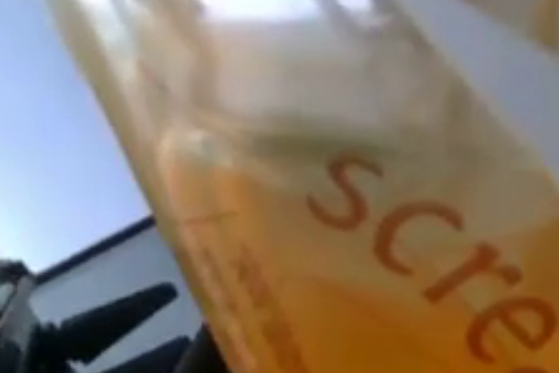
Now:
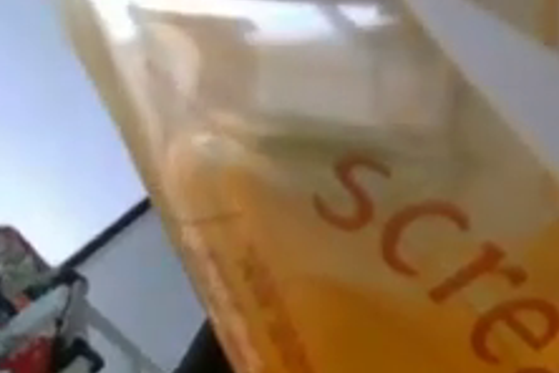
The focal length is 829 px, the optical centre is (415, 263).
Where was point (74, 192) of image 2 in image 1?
[40, 217]
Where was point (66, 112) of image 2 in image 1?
[49, 137]
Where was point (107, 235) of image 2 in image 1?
[64, 266]
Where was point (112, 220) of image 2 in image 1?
[72, 251]
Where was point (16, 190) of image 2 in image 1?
out of view
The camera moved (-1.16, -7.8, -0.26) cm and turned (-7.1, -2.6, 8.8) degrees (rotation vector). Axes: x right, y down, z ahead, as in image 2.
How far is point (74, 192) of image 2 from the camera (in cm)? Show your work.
Same point in image 1: (40, 217)
Lens distortion: small
Without the rotation = (40, 217) rotated by (7.1, 2.6, -8.8) degrees = (70, 170)
Disparity in y = 170 − 192 = -22 px
Pixels from centre = 170 − 263 = -93 px
Depth = (focal length × move down − pixels from centre × move ahead) ÷ disparity = (829 × (-7.8) − (-93) × (-0.26)) ÷ (-22) = (-6466.2 − 24.18) ÷ (-22) = -6490.38 ÷ (-22) = 295.0 cm
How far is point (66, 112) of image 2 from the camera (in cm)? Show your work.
Same point in image 1: (49, 137)
Lens distortion: small
Without the rotation = (49, 137) rotated by (7.1, 2.6, -8.8) degrees = (63, 89)
Disparity in y = 89 − 112 = -23 px
Pixels from centre = 89 − 263 = -174 px
Depth = (focal length × move down − pixels from centre × move ahead) ÷ disparity = (829 × (-7.8) − (-174) × (-0.26)) ÷ (-23) = (-6466.2 − 45.24) ÷ (-23) = -6511.44 ÷ (-23) = 283.1 cm
